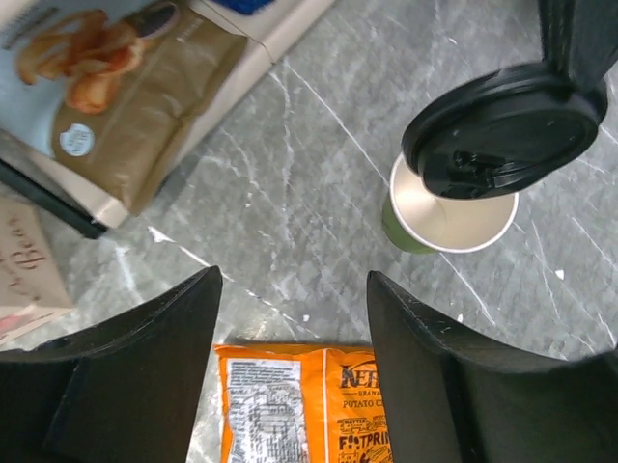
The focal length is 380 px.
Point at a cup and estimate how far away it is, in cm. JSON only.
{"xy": [415, 233], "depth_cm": 25.4}
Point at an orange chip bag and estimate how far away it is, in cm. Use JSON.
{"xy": [303, 404], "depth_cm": 31.3}
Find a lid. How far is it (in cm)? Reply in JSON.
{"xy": [514, 124], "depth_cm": 15.1}
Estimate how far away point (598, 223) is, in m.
0.364
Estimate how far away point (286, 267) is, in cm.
35.8
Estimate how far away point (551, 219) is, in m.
0.365
